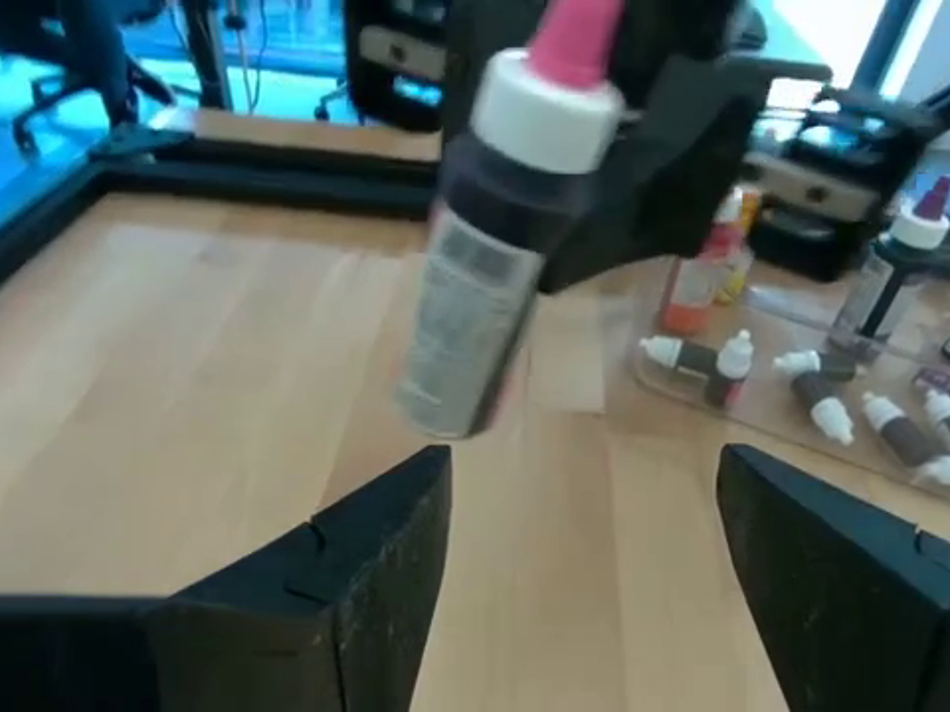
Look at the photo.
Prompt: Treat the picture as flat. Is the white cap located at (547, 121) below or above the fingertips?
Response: above

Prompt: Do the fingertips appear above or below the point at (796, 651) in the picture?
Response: above

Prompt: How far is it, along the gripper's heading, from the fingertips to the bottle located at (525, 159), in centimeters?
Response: about 4.4 cm

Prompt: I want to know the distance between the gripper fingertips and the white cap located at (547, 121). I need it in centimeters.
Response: about 7.0 cm

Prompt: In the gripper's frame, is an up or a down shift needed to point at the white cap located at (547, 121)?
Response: up

